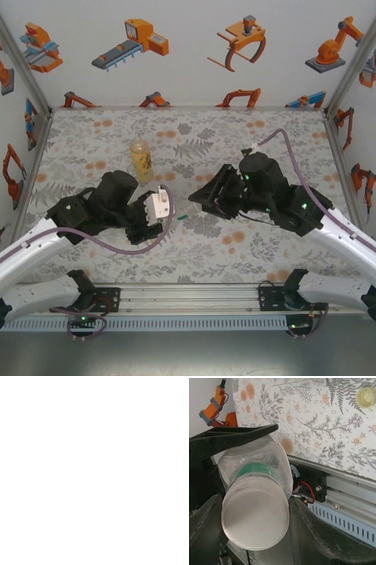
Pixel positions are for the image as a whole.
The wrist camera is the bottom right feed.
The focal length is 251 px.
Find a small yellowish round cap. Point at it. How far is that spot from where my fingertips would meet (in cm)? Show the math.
Where the fingertips would meet: pixel (256, 501), depth ≈ 14.9 cm
Small yellowish round cap: pixel (366, 396), depth ≈ 38.3 cm
Forward = object depth − fingertip depth = 38.3 − 14.9 = 23.4 cm
Right of the fingertips ≈ 16.7 cm
Down from the fingertips ≈ -13.1 cm
Total distance = √(forward² + right² + down²) = √(23.4² + 16.7² + (-13.1)²) = 31.6 cm
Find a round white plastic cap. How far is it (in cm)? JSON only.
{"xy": [254, 516], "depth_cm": 13.5}
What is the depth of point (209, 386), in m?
0.762
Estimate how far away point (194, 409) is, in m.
0.751
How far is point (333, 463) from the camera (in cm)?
48.4
